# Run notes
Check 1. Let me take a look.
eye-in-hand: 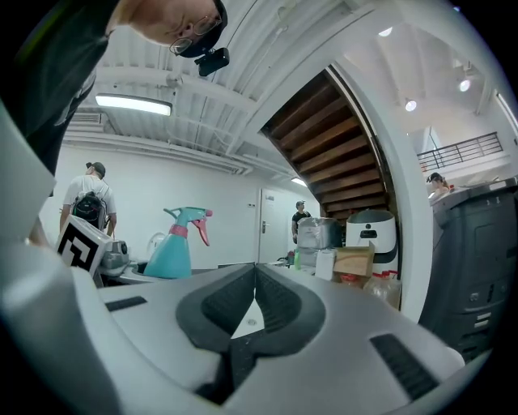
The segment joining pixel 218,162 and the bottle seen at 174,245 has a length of 8 ft.
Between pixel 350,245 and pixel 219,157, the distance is 8 ft.
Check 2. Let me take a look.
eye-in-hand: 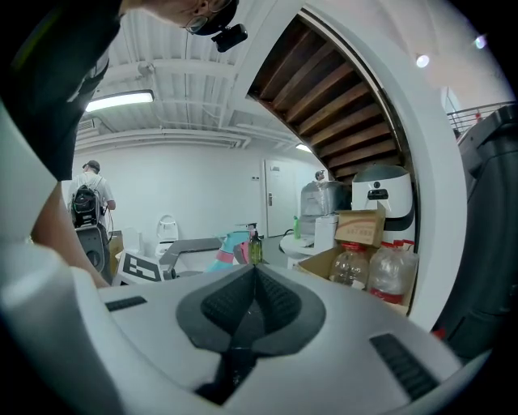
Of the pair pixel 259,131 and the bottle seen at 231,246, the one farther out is pixel 259,131.
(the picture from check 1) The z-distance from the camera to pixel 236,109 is 5 ft.
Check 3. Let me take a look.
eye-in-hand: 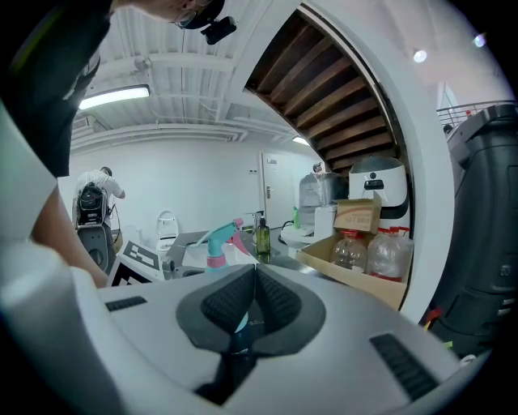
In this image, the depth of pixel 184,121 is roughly 7 ft.
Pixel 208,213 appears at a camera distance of 8 ft.
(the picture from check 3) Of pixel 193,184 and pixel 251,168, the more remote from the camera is pixel 251,168.
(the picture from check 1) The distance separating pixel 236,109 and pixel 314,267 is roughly 8 ft.
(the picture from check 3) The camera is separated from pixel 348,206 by 3 ft.
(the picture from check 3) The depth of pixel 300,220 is 5 ft.
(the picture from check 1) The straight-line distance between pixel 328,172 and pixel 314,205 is 10 ft.
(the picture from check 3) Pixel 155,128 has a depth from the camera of 5 ft.
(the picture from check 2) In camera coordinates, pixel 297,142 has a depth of 9 ft.
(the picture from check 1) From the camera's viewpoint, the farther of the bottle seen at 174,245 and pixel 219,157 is pixel 219,157.
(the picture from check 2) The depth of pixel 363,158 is 5 ft.
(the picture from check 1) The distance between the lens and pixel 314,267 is 4 ft.
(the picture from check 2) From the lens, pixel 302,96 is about 4 ft away.
